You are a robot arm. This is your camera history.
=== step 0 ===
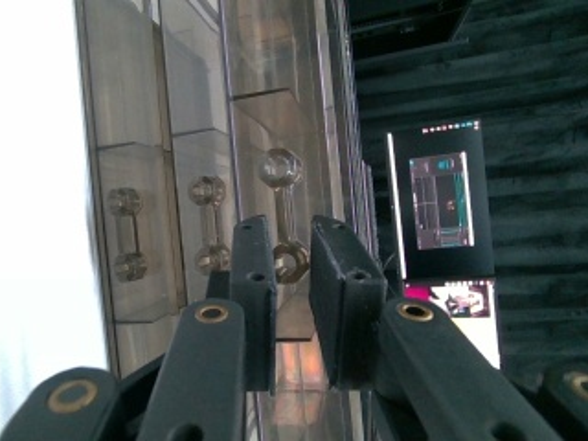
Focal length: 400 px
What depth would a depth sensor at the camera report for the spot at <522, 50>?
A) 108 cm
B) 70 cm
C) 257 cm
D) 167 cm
D
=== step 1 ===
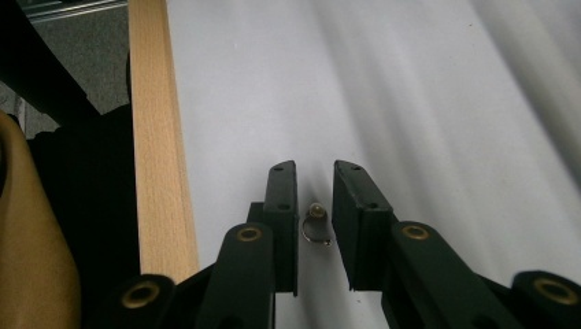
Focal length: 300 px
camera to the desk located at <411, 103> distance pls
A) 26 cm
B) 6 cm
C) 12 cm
C
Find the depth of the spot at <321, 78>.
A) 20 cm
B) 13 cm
B
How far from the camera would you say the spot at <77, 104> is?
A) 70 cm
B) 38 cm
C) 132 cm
B
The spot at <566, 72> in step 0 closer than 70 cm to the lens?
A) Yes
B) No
B
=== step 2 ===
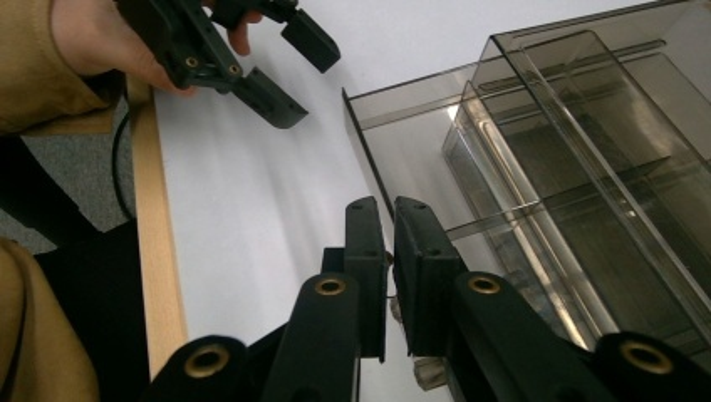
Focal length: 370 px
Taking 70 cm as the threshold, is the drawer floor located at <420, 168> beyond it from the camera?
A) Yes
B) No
B
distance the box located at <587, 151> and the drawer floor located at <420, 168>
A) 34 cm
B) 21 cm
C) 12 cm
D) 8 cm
C
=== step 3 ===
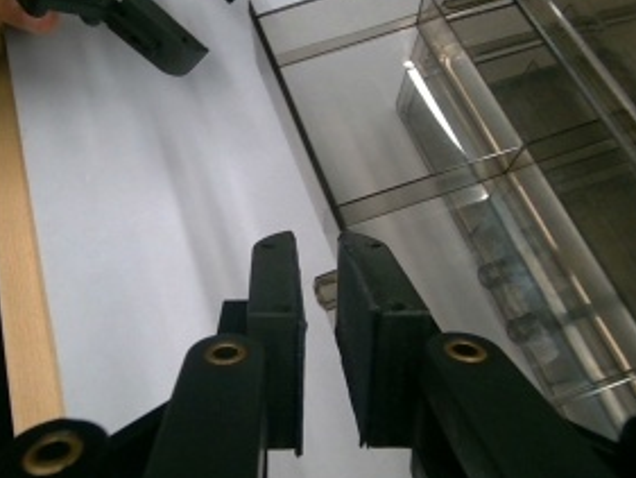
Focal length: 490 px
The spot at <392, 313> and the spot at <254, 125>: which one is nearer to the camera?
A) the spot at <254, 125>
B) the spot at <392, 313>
B
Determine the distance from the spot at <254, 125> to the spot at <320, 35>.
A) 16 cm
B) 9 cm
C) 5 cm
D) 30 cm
B
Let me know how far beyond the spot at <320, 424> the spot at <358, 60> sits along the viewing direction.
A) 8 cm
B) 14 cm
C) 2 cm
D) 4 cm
A
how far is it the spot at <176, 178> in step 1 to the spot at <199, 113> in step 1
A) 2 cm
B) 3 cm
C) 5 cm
B
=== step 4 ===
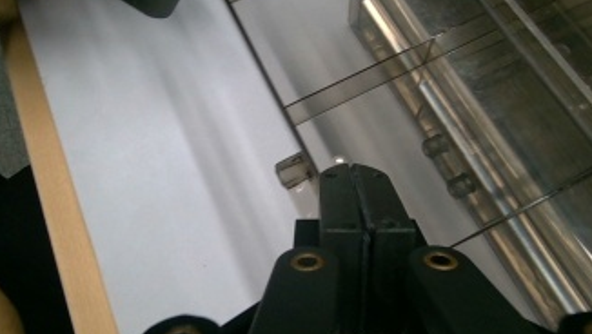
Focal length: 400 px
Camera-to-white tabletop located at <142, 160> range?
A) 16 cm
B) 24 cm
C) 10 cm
B
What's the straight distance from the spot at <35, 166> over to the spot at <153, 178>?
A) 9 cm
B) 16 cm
A
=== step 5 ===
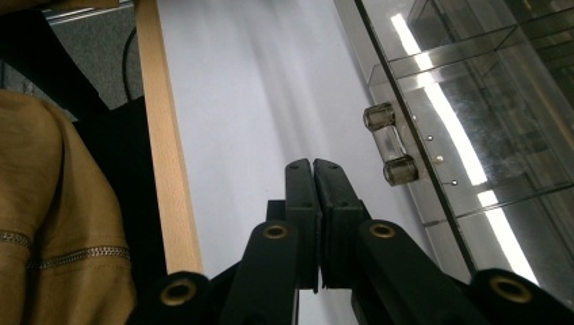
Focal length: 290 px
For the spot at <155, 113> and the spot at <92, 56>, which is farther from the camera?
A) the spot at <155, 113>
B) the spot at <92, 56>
B
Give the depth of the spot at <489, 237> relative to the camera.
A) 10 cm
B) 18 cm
B
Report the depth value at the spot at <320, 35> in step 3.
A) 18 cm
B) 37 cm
A
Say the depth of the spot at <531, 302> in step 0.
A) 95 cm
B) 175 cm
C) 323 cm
B
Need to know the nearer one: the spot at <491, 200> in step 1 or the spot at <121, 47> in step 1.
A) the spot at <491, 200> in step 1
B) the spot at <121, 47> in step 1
A
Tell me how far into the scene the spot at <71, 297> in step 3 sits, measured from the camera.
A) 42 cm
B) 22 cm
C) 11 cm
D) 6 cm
B
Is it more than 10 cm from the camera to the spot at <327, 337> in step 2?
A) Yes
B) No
B
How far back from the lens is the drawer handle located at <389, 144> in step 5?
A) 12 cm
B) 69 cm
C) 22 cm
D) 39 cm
A
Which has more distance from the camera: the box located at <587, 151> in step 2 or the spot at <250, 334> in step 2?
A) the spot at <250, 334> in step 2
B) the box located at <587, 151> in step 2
A
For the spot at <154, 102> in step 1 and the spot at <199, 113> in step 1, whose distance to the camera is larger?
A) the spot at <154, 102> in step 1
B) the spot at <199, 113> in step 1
A
